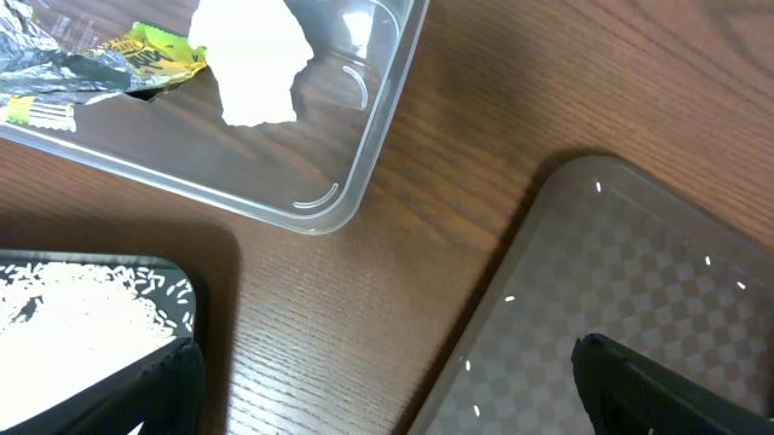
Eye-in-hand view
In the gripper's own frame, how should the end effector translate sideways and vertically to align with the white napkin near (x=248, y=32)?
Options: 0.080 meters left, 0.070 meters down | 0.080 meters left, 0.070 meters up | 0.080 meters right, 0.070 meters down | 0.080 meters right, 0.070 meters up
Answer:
0.080 meters left, 0.070 meters up
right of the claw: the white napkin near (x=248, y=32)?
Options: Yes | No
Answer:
No
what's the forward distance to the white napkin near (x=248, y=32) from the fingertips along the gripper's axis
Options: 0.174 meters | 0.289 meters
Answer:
0.174 meters
